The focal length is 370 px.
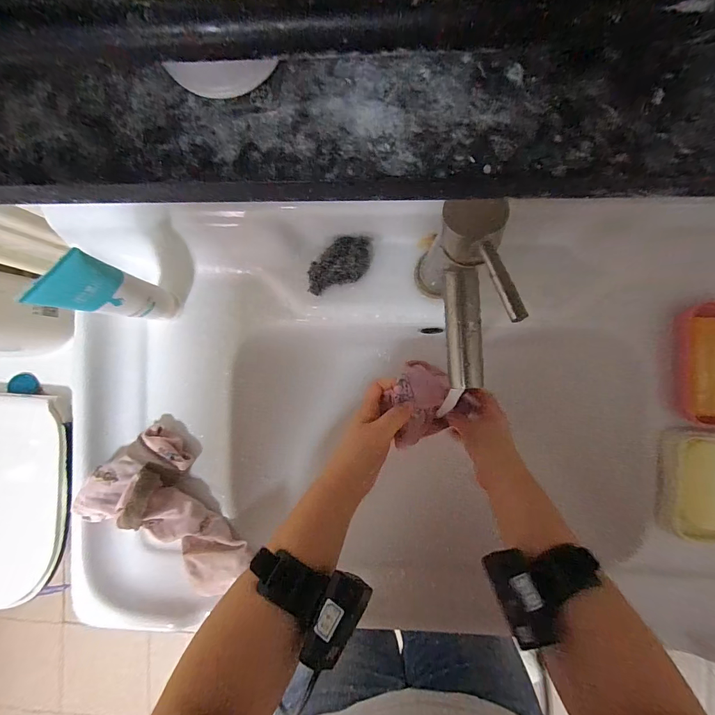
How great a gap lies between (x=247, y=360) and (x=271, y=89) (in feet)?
1.167

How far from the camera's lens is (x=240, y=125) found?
0.415ft

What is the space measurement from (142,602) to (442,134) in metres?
0.542

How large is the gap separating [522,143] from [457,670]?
1.878 feet

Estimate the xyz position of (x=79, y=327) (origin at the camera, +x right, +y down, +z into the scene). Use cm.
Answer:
(-30.8, -3.4, 40.7)

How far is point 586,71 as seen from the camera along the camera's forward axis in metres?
0.119

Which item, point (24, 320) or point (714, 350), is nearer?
point (714, 350)

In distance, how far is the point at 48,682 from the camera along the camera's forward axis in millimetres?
1401

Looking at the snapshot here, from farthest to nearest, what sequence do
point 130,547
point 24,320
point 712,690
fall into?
point 24,320, point 712,690, point 130,547

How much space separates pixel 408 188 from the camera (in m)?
0.125

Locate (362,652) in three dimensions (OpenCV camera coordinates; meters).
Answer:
(0.007, 0.400, 0.500)

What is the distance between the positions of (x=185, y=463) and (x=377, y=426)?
23.1 centimetres

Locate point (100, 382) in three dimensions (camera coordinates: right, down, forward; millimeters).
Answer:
(-294, 29, 421)

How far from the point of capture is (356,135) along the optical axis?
12.4 centimetres

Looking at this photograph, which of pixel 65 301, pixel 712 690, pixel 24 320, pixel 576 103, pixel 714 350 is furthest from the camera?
pixel 24 320

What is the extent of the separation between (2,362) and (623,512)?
1233 mm

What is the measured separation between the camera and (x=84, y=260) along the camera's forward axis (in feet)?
0.966

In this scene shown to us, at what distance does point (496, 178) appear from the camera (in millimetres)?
122

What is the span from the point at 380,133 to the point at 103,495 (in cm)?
44.7

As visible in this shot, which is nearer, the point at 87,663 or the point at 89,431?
the point at 89,431

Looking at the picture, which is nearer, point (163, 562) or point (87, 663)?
point (163, 562)

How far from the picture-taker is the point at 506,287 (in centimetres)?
24.2

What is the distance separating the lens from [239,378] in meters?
0.451
